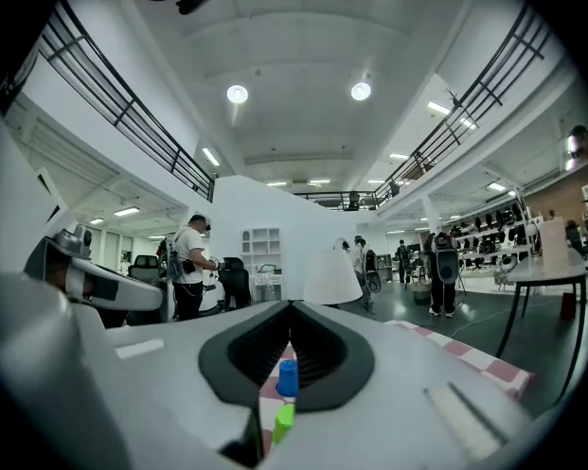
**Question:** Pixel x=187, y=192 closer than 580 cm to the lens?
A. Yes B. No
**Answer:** A

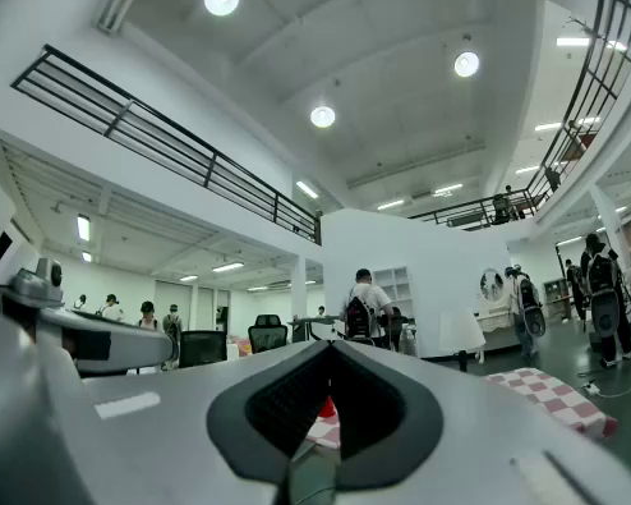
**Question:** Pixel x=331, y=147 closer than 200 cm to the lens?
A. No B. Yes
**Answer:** A

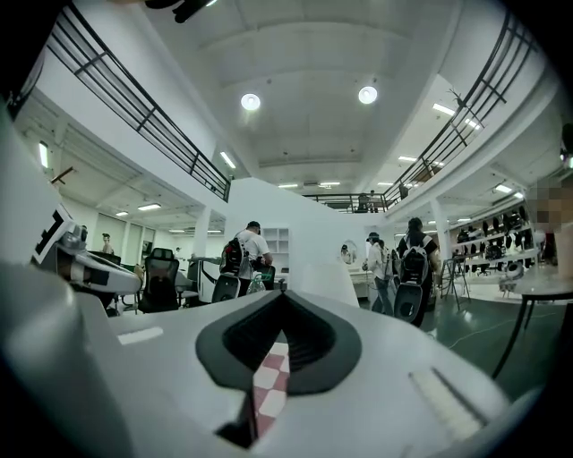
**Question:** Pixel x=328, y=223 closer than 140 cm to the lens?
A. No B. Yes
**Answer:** A

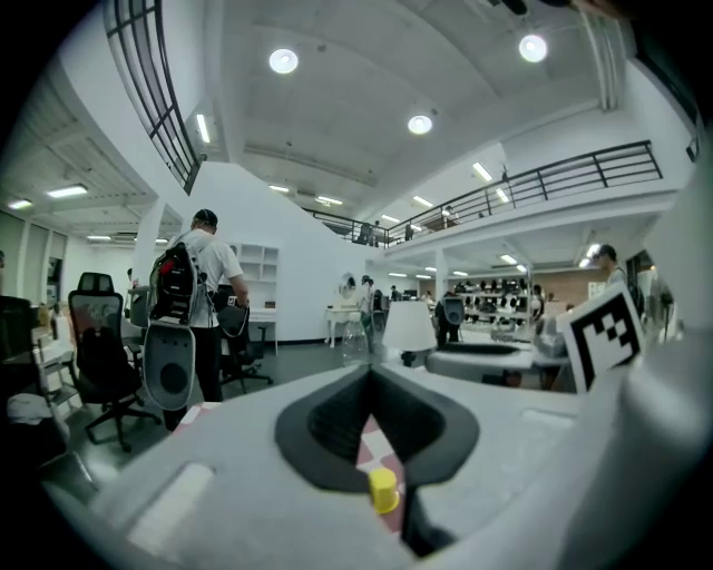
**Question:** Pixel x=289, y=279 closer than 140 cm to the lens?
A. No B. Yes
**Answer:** A

